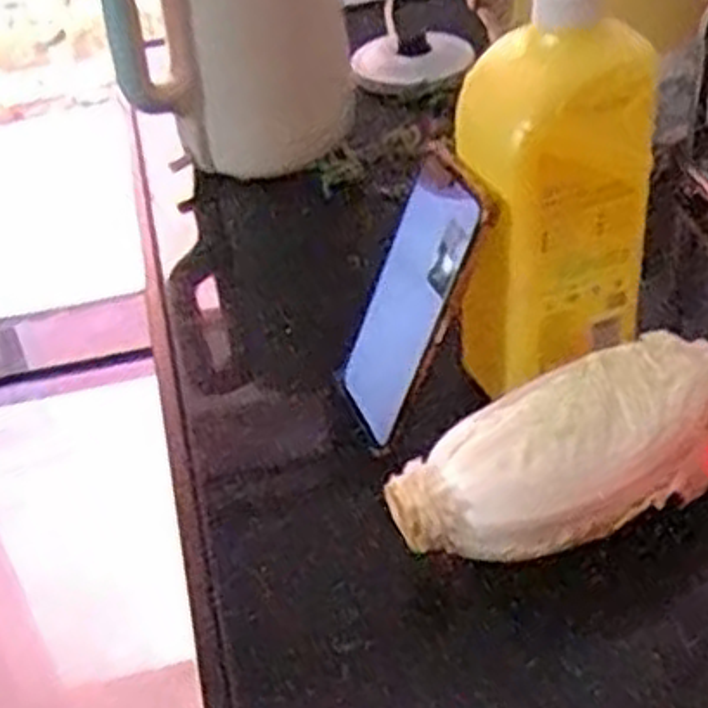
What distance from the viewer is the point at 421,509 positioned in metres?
0.52

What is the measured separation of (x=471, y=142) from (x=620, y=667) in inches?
11.25

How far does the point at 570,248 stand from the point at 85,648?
1.60 meters

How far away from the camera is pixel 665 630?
0.59m

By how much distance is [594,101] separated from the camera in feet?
1.71

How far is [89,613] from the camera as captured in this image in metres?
1.96

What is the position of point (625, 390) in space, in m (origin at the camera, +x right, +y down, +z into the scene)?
(0.131, 0.017, 0.532)

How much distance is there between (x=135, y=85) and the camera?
848 mm

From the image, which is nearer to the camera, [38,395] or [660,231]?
[660,231]

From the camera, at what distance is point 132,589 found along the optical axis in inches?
78.26

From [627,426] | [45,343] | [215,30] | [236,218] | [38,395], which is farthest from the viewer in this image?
[45,343]

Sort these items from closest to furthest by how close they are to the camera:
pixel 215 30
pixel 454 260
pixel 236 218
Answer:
1. pixel 454 260
2. pixel 215 30
3. pixel 236 218

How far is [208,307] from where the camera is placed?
3.165ft

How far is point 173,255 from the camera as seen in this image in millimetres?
944

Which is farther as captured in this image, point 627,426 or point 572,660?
point 572,660

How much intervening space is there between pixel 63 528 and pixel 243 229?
1.21 m

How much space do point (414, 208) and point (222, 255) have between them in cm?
36.9

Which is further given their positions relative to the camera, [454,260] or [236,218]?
[236,218]

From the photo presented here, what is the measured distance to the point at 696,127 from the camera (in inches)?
32.12

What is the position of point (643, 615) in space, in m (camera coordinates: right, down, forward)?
(0.155, 0.140, 0.594)

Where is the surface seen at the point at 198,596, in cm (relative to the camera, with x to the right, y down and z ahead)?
(-8.0, 12.4, 56.8)

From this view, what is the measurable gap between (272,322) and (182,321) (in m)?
0.08

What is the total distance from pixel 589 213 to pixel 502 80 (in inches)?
3.15
